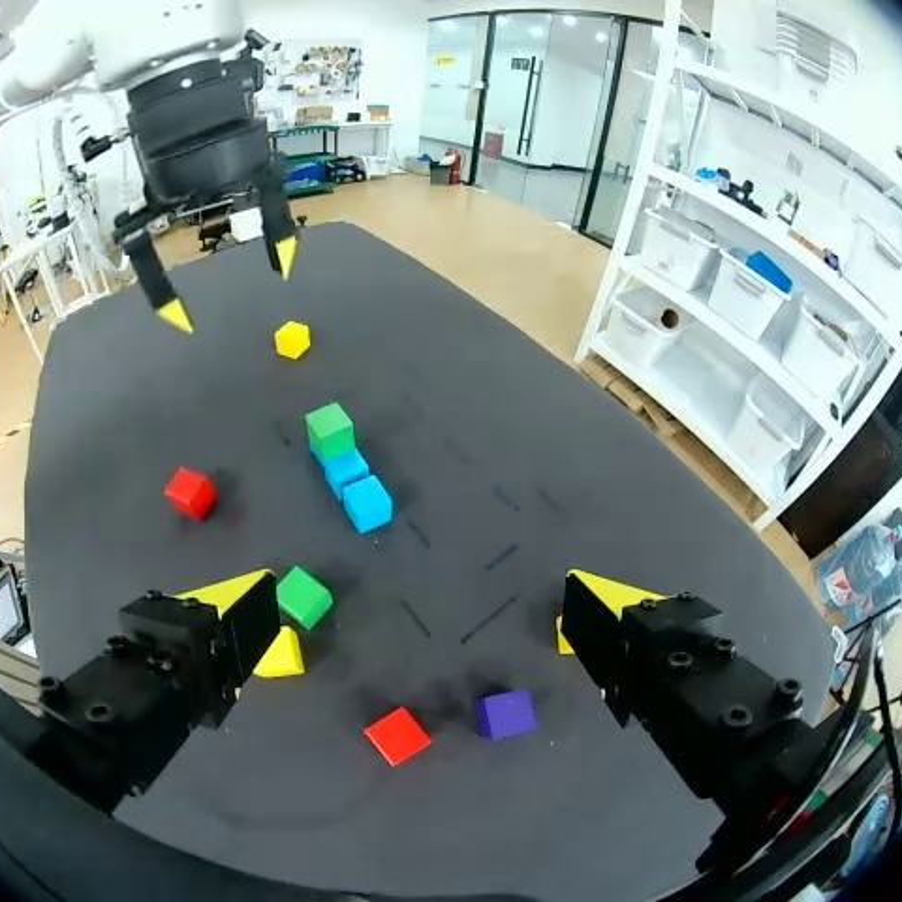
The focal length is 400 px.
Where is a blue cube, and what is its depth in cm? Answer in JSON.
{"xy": [367, 498], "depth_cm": 30.2}
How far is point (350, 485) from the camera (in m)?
0.31
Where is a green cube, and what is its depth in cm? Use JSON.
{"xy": [303, 596], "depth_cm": 24.4}
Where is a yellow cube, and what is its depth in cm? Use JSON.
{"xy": [292, 339], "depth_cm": 43.3}
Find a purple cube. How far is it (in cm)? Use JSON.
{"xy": [504, 715], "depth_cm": 20.2}
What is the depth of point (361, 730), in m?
0.21
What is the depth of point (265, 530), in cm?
30.5
